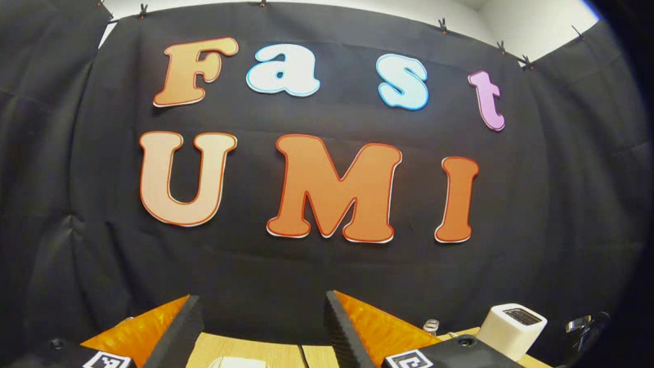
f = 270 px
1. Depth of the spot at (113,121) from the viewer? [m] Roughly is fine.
Somewhere near 0.61 m.
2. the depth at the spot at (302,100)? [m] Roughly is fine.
Maybe 0.70 m.
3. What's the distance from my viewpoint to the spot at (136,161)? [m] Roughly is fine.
It's 0.64 m away.
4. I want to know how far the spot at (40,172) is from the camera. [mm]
Maybe 374 mm.
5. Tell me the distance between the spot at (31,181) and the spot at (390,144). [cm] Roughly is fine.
Looks like 100 cm.
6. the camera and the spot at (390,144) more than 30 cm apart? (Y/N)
Y
